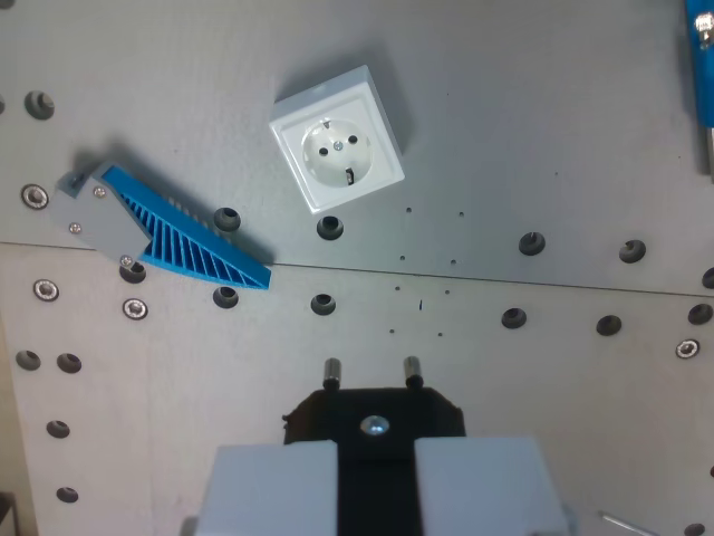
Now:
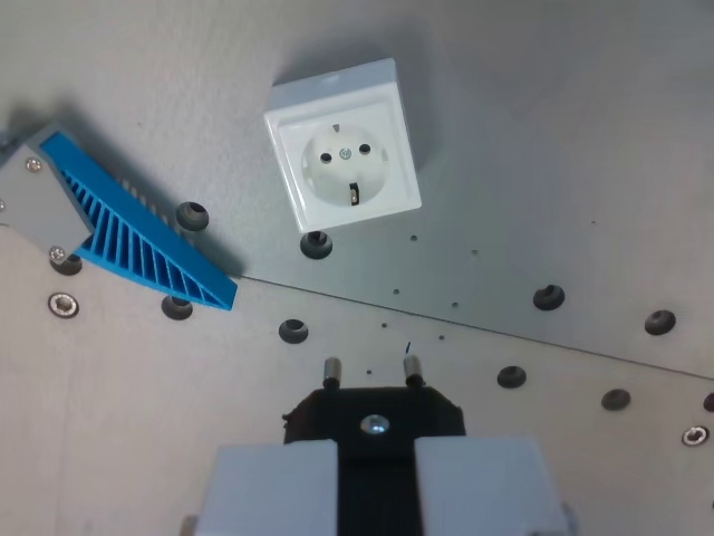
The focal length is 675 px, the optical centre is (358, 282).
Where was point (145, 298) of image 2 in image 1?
[199, 293]
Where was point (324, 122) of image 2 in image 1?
[315, 121]
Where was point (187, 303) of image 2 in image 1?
[233, 292]
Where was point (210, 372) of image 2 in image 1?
[260, 349]
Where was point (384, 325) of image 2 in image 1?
[397, 288]
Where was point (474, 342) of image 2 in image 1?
[476, 292]
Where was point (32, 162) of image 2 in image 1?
[98, 190]
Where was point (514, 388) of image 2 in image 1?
[517, 328]
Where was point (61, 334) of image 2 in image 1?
[137, 333]
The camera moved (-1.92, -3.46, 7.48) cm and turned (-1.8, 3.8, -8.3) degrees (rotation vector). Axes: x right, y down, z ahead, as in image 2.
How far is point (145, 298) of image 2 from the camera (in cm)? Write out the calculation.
Match in image 1: (199, 293)
Lens distortion: small
Without the rotation = (199, 293) rotated by (1.8, -3.8, 8.3) degrees = (153, 245)
Parallax in y = 245 − 298 = -53 px
Pixels from centre = 245 − 282 = -37 px
Depth = (focal length × move down − pixels from centre × move ahead) / parallax = (675 × (-3.46) − (-37) × 7.48) / (-53) = (-2335.5 − (-276.76)) / (-53) = -2058.74 / (-53) = 38.8 cm
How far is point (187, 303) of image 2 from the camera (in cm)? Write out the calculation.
Match in image 1: (233, 292)
Lens distortion: small
Without the rotation = (233, 292) rotated by (1.8, -3.8, 8.3) degrees = (188, 249)
Parallax in y = 249 − 303 = -54 px
Pixels from centre = 249 − 282 = -33 px
Depth = (focal length × move down − pixels from centre × move ahead) / parallax = (675 × (-3.46) − (-33) × 7.48) / (-54) = (-2335.5 − (-246.84)) / (-54) = -2088.66 / (-54) = 38.7 cm
